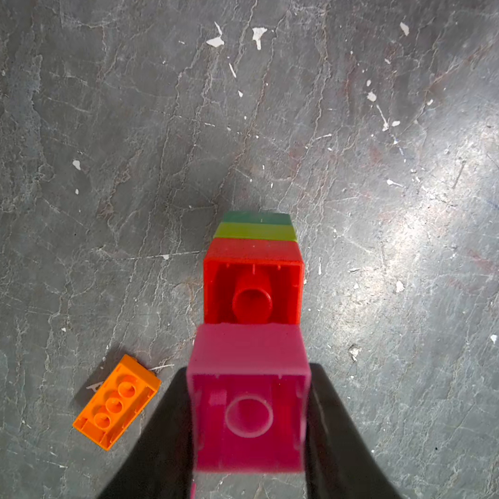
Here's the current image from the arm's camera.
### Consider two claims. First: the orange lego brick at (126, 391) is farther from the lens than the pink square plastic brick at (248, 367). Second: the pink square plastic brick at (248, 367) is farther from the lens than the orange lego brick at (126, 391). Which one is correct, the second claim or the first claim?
the first claim

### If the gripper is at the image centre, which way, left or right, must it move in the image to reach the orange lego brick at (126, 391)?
left

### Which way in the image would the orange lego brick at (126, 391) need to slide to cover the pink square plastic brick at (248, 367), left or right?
right

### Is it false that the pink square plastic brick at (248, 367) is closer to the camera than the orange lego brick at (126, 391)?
no

